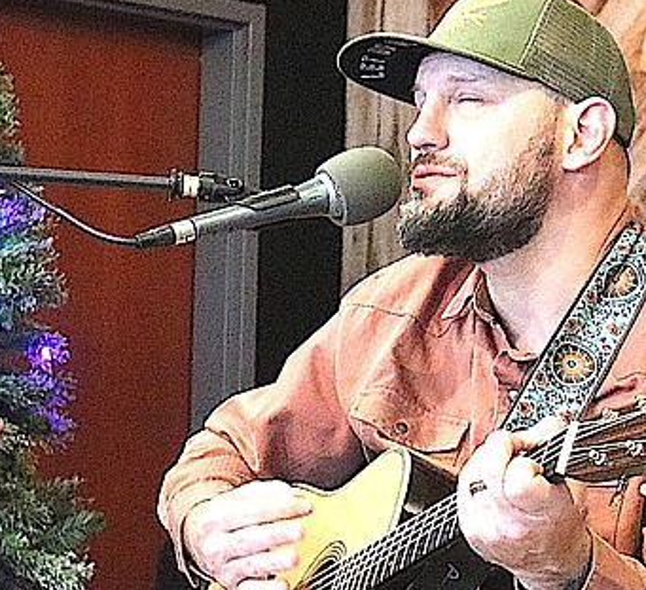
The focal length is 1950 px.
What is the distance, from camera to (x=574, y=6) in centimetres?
236

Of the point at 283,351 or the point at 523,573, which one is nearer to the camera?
the point at 523,573

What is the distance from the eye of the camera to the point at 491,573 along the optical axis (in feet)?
6.61

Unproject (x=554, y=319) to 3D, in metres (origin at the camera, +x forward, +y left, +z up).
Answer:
(2.26, -0.27, -0.03)

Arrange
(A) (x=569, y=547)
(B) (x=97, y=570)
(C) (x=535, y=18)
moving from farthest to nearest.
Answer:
(B) (x=97, y=570)
(C) (x=535, y=18)
(A) (x=569, y=547)

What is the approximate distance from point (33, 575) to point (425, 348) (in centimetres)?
96

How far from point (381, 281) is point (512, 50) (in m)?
0.38

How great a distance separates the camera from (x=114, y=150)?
4.30 meters

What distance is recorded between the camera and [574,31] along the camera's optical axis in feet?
7.62

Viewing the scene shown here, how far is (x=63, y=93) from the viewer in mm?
4222

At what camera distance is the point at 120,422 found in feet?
14.0

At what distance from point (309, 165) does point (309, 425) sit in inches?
80.7

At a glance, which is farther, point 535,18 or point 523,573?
point 535,18

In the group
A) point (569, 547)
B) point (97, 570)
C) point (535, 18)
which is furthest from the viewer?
point (97, 570)

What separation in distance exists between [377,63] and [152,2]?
1875mm

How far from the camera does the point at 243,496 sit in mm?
2306

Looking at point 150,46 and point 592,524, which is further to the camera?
point 150,46

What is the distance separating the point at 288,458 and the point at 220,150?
1.97 m

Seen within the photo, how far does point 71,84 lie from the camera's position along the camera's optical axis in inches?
167

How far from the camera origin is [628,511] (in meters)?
2.02

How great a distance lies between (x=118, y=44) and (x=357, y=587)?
246 cm

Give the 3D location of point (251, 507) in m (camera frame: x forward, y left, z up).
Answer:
(2.28, 0.08, -0.25)

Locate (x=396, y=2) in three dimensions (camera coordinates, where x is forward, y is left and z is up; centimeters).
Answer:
(449, -17, 67)
